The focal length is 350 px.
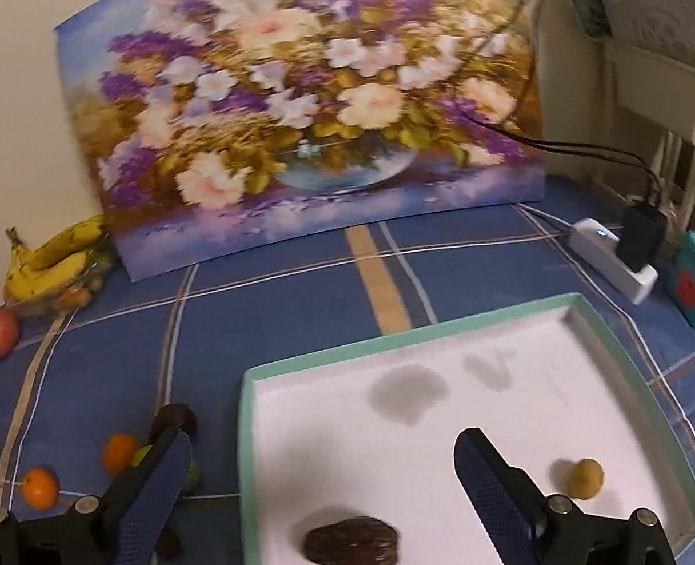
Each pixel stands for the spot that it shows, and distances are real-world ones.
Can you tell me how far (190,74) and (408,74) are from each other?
0.793ft

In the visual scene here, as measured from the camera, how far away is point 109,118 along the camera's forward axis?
0.312 m

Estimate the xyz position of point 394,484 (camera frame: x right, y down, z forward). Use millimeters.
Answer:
(31, 123, 190)

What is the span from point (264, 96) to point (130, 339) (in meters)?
0.301

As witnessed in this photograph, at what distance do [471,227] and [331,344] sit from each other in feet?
0.763

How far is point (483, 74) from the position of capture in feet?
1.169

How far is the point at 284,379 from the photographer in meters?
0.247

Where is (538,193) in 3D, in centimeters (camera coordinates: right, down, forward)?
(27.0, -13.4, 43.6)

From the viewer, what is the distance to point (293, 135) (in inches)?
14.46

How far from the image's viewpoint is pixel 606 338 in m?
0.229

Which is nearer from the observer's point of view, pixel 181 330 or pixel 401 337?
pixel 401 337

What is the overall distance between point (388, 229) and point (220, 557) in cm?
36.7

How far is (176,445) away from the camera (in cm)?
8.6

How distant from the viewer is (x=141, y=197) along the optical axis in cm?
36.3

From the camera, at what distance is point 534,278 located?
323 millimetres

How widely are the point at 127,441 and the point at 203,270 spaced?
0.772 ft

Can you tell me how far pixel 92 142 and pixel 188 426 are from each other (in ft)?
1.163

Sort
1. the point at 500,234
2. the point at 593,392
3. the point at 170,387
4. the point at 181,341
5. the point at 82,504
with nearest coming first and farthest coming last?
the point at 82,504 < the point at 593,392 < the point at 170,387 < the point at 181,341 < the point at 500,234

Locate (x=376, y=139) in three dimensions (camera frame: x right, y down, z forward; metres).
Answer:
(0.036, -0.166, 0.382)

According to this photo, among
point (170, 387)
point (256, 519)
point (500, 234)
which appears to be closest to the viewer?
point (256, 519)

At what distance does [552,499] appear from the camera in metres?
0.063

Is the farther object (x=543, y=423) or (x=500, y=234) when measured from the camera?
(x=500, y=234)

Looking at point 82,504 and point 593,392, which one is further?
point 593,392
